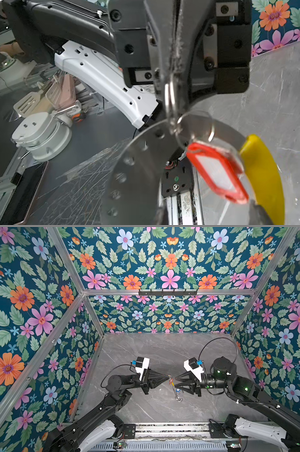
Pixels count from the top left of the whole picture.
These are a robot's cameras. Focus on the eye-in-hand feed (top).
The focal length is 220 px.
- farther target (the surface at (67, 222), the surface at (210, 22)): The surface at (67, 222)
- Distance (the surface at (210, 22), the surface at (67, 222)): 575 mm
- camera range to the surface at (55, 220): 606 mm
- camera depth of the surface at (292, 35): 667 mm
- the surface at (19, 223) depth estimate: 645 mm
